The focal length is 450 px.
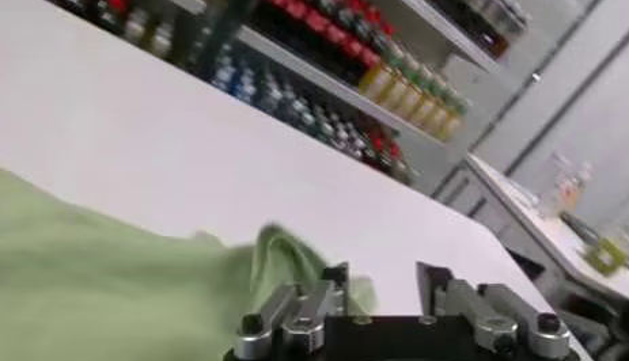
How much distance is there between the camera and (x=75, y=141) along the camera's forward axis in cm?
34.3

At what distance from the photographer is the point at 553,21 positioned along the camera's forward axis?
1.455 meters

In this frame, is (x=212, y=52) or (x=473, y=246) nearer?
(x=473, y=246)

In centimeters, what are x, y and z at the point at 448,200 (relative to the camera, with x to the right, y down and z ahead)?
(47.1, 6.8, 152.8)

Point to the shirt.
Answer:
(60,277)

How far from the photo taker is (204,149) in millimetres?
441

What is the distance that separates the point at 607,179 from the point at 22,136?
344.9cm

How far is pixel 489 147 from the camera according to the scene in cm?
256.9

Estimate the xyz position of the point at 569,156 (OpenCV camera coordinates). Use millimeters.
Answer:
(1656, -153, 2742)

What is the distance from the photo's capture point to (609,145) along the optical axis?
9.123 ft

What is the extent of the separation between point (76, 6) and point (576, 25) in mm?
1466

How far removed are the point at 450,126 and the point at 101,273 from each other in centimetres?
150.6

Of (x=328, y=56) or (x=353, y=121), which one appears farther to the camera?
(x=353, y=121)

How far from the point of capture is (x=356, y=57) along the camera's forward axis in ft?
4.548

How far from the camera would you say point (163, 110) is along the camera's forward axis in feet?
1.482

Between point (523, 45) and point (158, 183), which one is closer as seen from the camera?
point (158, 183)

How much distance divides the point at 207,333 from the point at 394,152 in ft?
4.644

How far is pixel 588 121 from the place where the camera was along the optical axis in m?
2.632
